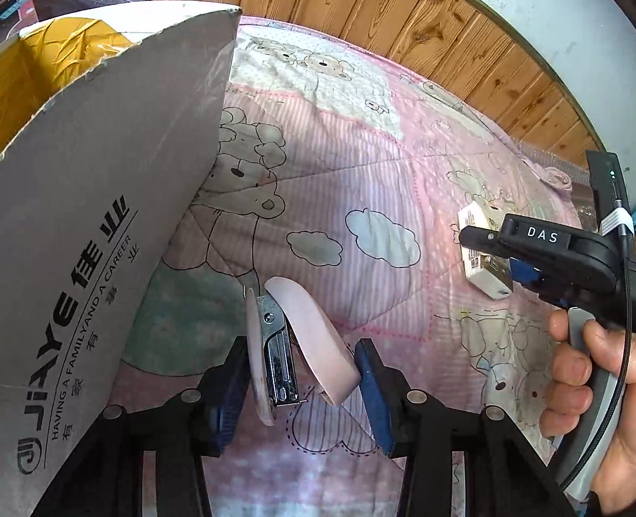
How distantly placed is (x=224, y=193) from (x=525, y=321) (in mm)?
325

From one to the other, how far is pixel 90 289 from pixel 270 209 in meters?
0.133

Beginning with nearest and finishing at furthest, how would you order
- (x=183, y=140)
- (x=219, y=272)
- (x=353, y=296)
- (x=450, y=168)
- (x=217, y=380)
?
(x=217, y=380) → (x=183, y=140) → (x=219, y=272) → (x=353, y=296) → (x=450, y=168)

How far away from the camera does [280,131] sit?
0.226 m

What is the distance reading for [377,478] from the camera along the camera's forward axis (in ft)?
0.417

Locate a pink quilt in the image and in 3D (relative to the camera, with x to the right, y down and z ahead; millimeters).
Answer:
[371,158], at (52, -97, 251)

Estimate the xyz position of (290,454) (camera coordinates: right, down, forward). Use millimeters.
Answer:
(-14, 107, 121)

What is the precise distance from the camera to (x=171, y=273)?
0.143 m

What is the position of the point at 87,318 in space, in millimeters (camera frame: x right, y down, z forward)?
(-80, 20, 68)

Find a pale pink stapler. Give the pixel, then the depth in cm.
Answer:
[304, 350], 9.8 cm

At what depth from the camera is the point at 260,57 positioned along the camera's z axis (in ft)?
0.938

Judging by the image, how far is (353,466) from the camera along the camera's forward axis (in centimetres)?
12.8

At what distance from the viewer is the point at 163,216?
0.387ft

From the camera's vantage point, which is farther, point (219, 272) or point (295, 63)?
point (295, 63)

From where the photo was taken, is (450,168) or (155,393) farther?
(450,168)

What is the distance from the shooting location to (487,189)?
0.323 m

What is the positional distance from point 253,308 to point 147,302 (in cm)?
7.3

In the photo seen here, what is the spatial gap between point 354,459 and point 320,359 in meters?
0.090

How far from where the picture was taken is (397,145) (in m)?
0.281

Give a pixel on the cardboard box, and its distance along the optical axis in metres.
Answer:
(72, 247), 0.053 metres
